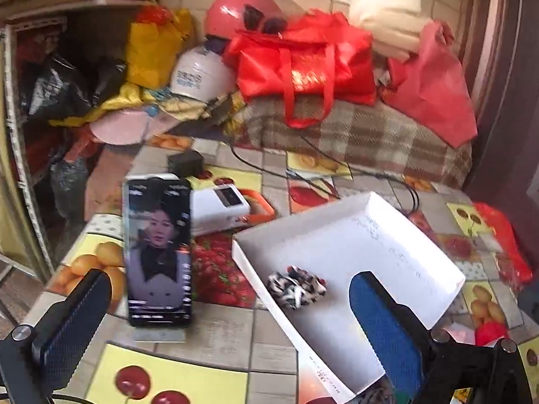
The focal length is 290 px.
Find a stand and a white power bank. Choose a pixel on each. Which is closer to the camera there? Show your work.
Stand: pixel (160, 335), depth ≈ 27.8 cm
White power bank: pixel (220, 209), depth ≈ 43.0 cm
Depths: 27.8 < 43.0
Answer: stand
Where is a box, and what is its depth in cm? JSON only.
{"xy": [351, 246], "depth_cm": 43.6}
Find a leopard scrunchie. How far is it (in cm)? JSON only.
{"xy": [297, 288], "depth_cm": 33.4}
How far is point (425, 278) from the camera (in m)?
0.384
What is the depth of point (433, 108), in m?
0.624
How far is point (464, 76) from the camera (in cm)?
58.5
